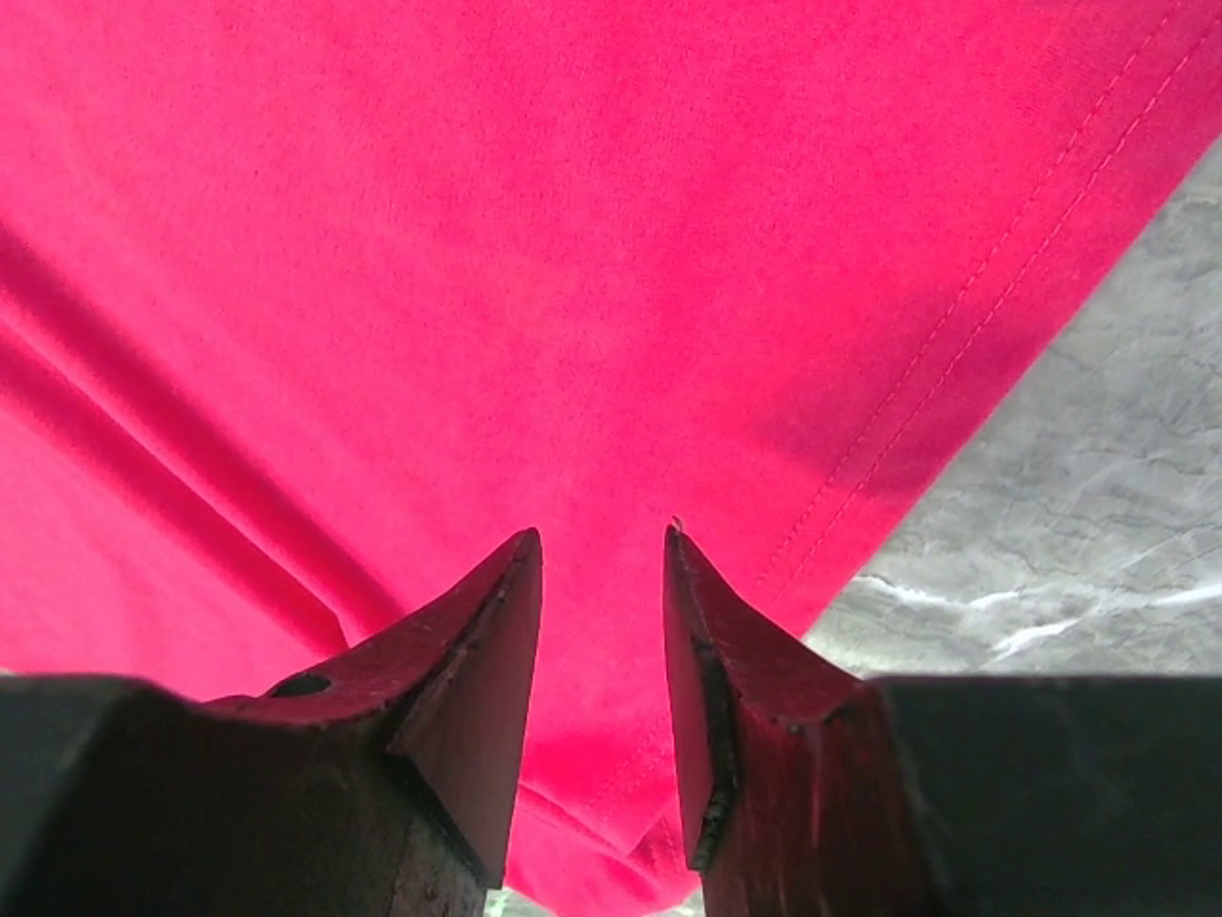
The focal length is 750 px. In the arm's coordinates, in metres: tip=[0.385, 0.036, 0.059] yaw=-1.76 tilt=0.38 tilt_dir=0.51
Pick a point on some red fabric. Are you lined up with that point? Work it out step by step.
Red fabric: pixel (379, 285)
Spot straight below the gripper: (652, 431)
Gap right in the image ≈ -0.069 m
Gap up in the image ≈ 0.032 m
Image right, in the arm's axes = (cos(yaw), sin(yaw)) = (cos(-1.76), sin(-1.76)) = (-0.188, -0.982)
Image up, in the arm's axes = (-sin(yaw), cos(yaw)) = (0.982, -0.188)
Move = gap right × image right + gap up × image up = -0.069 × (-0.188, -0.982) + 0.032 × (0.982, -0.188) = (0.044, 0.062) m
Goal = tip + move = (0.385, 0.036) + (0.044, 0.062) = (0.429, 0.098) m
Distance to move = √(0.044² + 0.062²) = 0.076 m
Lined up (within 0.02 m)? 0.076 ≥ 0.02, so no
